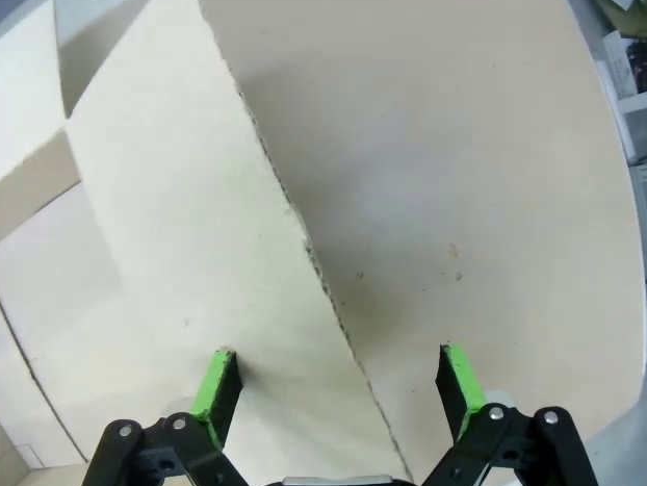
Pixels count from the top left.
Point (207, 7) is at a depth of 26 cm.
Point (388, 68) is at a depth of 27 cm.
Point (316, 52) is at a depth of 27 cm.
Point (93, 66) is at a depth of 27 cm.
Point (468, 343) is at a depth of 30 cm.
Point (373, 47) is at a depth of 27 cm.
